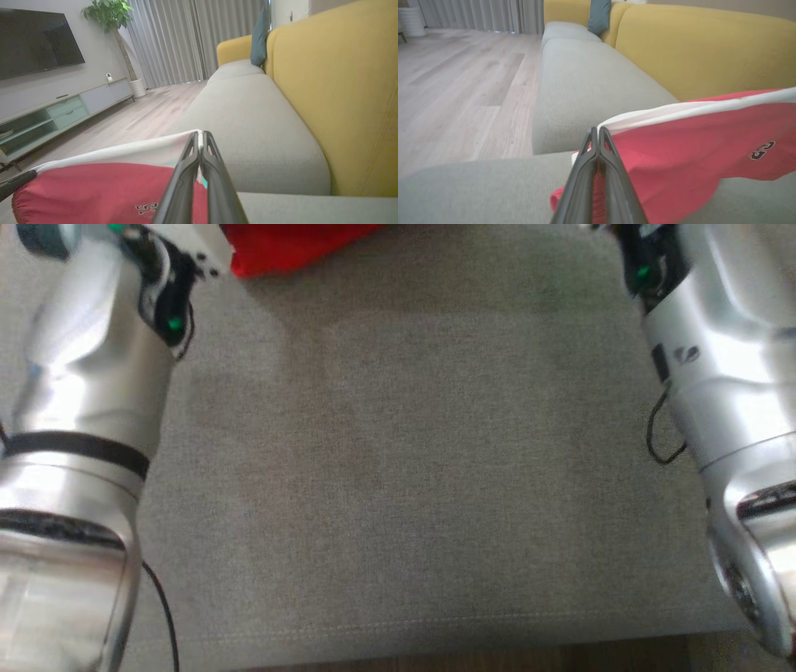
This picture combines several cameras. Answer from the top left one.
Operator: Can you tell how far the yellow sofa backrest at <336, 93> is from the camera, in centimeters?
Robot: about 38.0 centimeters
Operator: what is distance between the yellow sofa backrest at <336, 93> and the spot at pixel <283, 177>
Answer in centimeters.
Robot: about 25.5 centimeters
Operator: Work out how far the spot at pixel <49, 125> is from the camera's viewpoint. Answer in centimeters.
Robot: about 173.7 centimeters
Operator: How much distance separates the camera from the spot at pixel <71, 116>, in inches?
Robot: about 76.3 inches
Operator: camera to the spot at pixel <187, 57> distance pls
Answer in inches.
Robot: about 137.9 inches
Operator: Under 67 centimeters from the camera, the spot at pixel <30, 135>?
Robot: no
